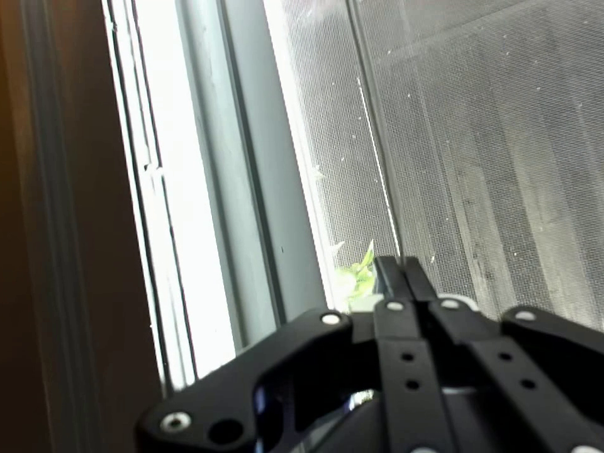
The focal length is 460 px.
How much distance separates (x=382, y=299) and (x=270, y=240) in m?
0.167

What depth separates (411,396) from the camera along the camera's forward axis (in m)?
0.084

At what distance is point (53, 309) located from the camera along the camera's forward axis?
0.283 metres

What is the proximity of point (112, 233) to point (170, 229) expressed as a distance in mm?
34

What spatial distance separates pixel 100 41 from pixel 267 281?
184mm

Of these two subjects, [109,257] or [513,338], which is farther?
[109,257]

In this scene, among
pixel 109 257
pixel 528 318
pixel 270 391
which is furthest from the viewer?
pixel 109 257

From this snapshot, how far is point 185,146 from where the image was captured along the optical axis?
298 mm

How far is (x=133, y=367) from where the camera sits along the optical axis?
0.266 meters

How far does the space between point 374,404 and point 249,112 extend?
25.1 centimetres

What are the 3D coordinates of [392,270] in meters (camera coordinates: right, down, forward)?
(0.030, 0.015, 0.152)

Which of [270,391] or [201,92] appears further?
[201,92]

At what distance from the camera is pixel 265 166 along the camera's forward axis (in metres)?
0.302

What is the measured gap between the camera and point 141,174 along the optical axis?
0.280 metres

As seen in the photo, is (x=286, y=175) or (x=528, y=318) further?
(x=286, y=175)

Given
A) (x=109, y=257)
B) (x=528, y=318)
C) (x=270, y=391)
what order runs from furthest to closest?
(x=109, y=257), (x=528, y=318), (x=270, y=391)

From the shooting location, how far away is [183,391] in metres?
0.095

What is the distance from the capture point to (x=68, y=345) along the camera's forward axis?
0.278m

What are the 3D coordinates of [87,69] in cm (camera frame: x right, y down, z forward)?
(-13.5, -9.9, 29.7)

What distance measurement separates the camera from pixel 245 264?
0.967ft

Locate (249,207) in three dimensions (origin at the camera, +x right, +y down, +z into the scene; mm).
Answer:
(-34, -12, 301)

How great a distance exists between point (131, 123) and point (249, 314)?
0.138 m

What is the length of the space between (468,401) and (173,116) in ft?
0.850
